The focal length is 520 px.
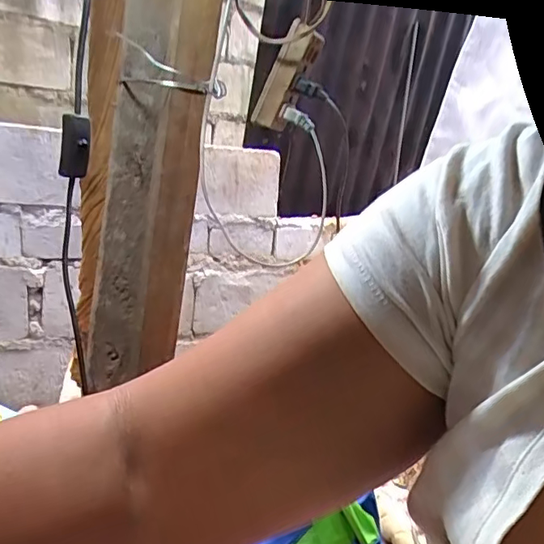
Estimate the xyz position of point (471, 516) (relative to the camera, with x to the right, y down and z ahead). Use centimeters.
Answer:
(7.6, 9.4, 20.0)

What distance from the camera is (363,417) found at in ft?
0.78

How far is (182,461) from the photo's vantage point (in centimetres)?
23.8

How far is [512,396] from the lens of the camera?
0.660 feet

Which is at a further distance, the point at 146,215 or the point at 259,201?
the point at 259,201

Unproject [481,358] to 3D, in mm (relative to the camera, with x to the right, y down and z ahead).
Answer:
(86, 35, 214)

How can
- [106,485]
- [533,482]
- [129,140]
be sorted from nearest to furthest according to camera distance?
[533,482]
[106,485]
[129,140]

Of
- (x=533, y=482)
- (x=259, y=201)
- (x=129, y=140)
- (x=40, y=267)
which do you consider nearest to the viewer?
(x=533, y=482)

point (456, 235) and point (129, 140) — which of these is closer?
point (456, 235)

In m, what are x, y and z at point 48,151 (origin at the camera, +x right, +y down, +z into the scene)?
(-0.565, -0.305, 1.325)

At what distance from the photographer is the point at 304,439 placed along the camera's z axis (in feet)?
0.77

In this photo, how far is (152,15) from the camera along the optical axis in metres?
0.49

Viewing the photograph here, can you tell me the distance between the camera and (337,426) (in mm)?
237

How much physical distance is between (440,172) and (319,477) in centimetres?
15.1

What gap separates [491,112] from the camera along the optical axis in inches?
46.08

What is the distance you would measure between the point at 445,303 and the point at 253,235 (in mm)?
1320

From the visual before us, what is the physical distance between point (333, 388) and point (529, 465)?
81 millimetres

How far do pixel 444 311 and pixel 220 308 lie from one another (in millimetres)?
1299

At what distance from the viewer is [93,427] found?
9.84 inches

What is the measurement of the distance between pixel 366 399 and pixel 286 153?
1514mm

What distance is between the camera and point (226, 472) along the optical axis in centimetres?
23.5

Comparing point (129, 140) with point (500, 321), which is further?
point (129, 140)

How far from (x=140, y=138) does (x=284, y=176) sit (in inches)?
47.97
